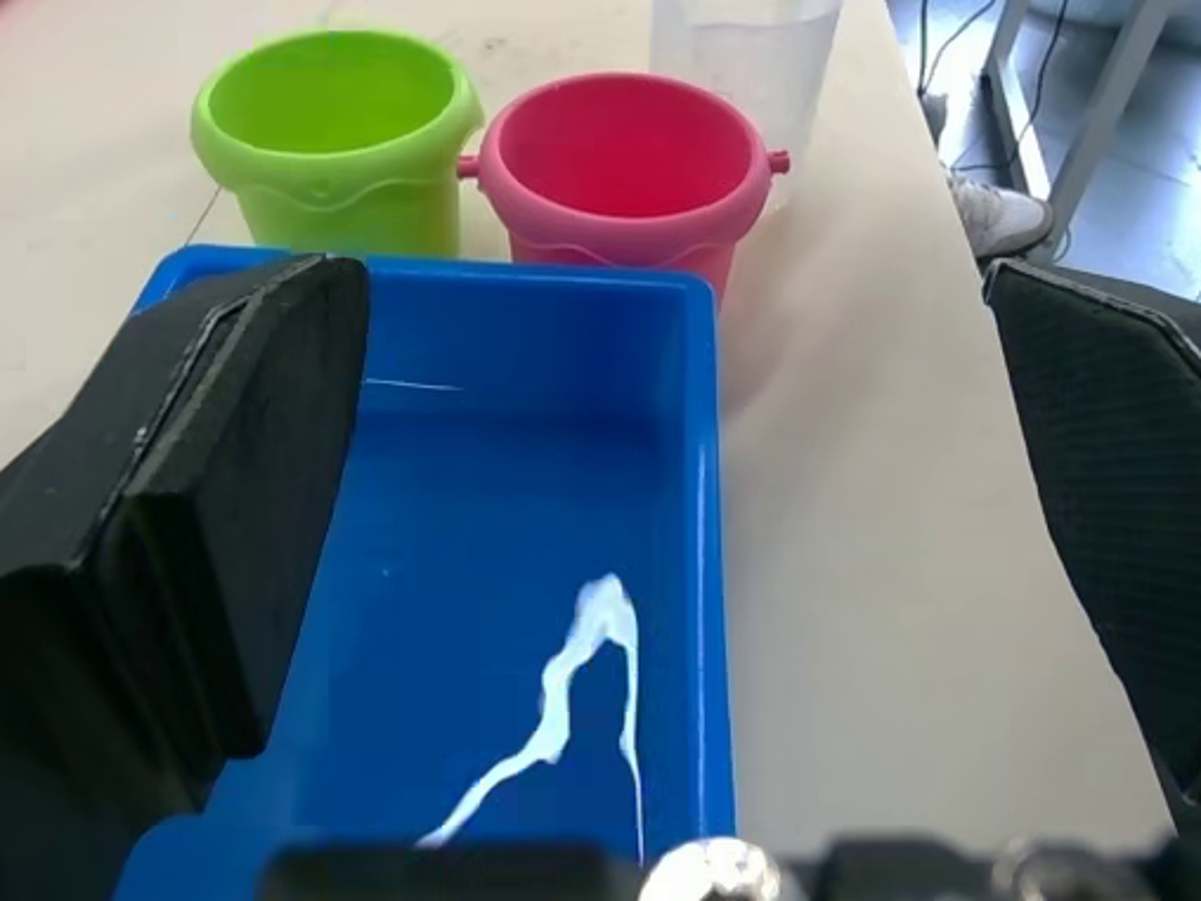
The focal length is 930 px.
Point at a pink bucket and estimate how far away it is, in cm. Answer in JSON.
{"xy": [608, 169], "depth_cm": 41.4}
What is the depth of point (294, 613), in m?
0.08
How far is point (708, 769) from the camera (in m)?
0.21
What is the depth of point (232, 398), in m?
0.07
